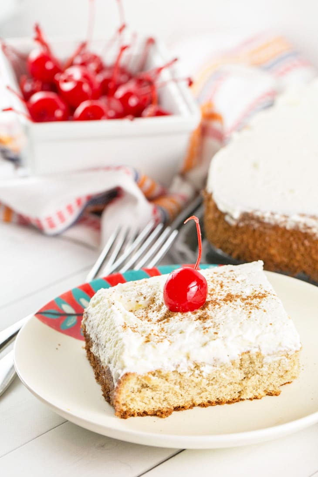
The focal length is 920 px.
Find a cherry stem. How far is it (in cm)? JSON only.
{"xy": [198, 239], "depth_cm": 44.7}
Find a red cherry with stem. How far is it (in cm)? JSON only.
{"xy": [186, 284], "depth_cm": 42.7}
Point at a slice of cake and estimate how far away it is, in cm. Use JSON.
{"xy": [191, 343], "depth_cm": 41.3}
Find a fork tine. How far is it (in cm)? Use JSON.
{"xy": [102, 256], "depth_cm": 57.2}
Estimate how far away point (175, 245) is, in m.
0.57
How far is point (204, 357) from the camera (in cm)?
41.2
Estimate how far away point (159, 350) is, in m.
0.41
